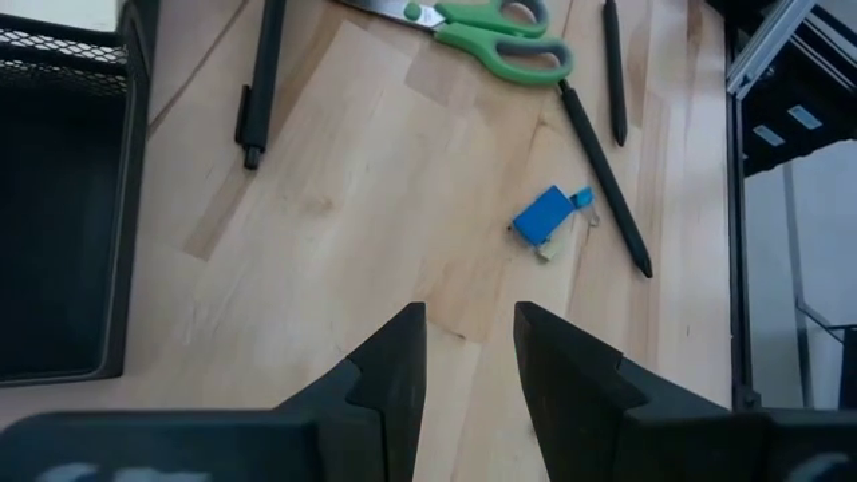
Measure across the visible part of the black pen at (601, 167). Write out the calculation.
Actual size ≈ 14.6 cm
Endpoints: (562, 80), (650, 277)
Apparent size = √((650 − 562)² + (277 − 80)²) = 216 px
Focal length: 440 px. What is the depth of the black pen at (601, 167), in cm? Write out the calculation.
Depth = focal length × actual size / apparent size = 440 × 14.6 / 216 = 29.7 cm
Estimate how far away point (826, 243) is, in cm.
220.3
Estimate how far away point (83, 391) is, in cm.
14.8
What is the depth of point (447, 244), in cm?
22.7
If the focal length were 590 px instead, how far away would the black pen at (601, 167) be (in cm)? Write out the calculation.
Depth = focal length × actual size / apparent size = 590 × 14.6 / 216 = 39.9 cm
